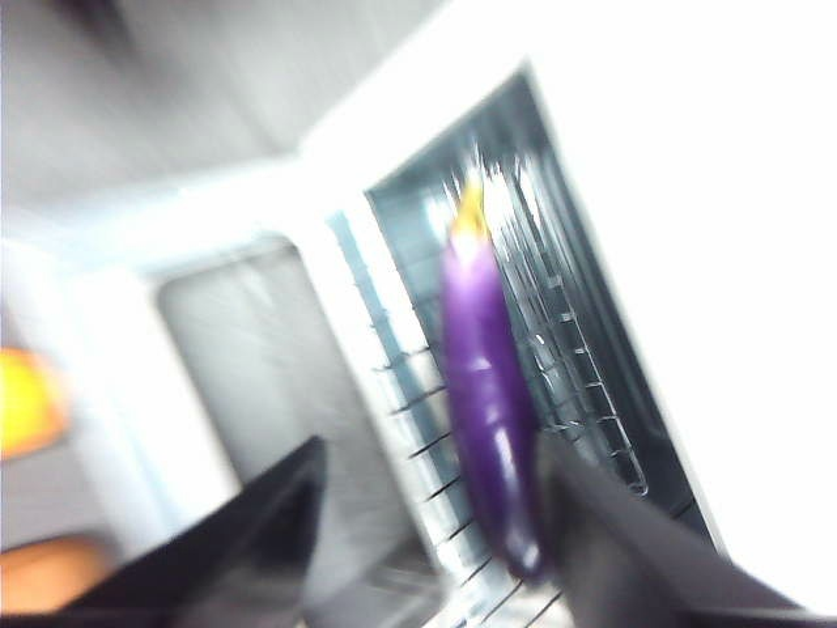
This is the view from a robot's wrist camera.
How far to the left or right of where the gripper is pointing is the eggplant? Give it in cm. Right 2.9 centimeters.
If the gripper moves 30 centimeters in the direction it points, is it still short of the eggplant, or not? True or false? False.
